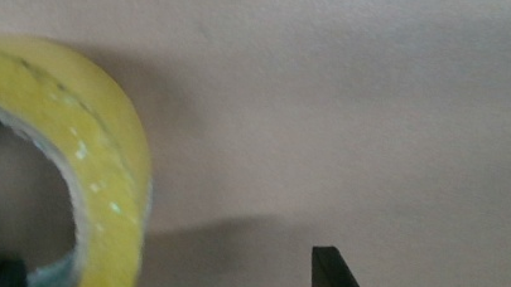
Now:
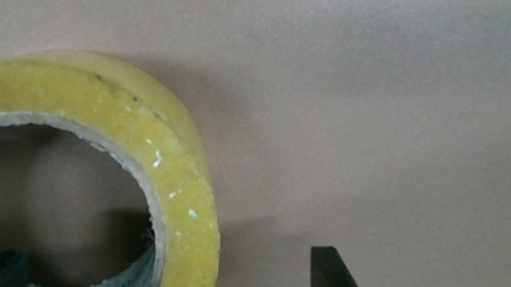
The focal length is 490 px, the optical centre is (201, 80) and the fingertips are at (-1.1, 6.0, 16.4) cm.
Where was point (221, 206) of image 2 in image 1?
[161, 202]
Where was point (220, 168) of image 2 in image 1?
[161, 163]
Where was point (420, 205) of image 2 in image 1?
[363, 212]
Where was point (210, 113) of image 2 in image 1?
[154, 107]
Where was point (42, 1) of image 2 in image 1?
out of view
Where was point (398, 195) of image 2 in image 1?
[341, 201]
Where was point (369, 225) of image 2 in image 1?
[310, 230]
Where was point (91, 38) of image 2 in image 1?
[37, 22]
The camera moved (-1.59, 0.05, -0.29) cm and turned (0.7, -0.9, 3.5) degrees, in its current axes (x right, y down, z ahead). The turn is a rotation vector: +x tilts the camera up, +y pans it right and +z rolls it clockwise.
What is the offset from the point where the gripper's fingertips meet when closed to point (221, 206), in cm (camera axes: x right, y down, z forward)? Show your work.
In image 1: (161, 202)
Lens distortion: small
Corrected for the turn = (161, 202) rotated by (-0.7, 0.9, -3.5) degrees = (176, 210)
Shift in x = 176 − 221 = -45 px
Pixels from centre = 176 − 201 = -25 px
Depth = (focal length × move right − pixels from centre × move ahead) / shift = (490 × (-1.59) − (-25) × (-0.29)) / (-45) = (-779.1 − 7.25) / (-45) = -786.35 / (-45) = 17.5 cm
Right of the camera = (x − centre x) × depth / focal length = (221 − 201) × 17.5 / 490 = 0.7 cm
Down from the camera = (y − centre y) × depth / focal length = (206 − 80) × 17.5 / 490 = 4.5 cm
From the fingertips = (right, down, depth) − fingertips = (0.7, 4.5, 17.5) − (-1.1, 6.0, 16.4) = (1.8, -1.5, 1.1) cm
Between the fingers? maybe
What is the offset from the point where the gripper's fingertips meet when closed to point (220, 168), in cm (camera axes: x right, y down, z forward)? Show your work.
In image 1: (161, 163)
Lens distortion: small
Corrected for the turn = (161, 163) rotated by (-0.7, 0.9, -3.5) degrees = (174, 171)
Shift in x = 174 − 220 = -46 px
Pixels from centre = 174 − 201 = -27 px
Depth = (focal length × move right − pixels from centre × move ahead) / shift = (490 × (-1.59) − (-27) × (-0.29)) / (-46) = (-779.1 − 7.83) / (-46) = -786.93 / (-46) = 17.1 cm
Right of the camera = (x − centre x) × depth / focal length = (220 − 201) × 17.1 / 490 = 0.7 cm
Down from the camera = (y − centre y) × depth / focal length = (168 − 80) × 17.1 / 490 = 3.1 cm
From the fingertips = (right, down, depth) − fingertips = (0.7, 3.1, 17.1) − (-1.1, 6.0, 16.4) = (1.8, -2.9, 0.7) cm
Between the fingers? no
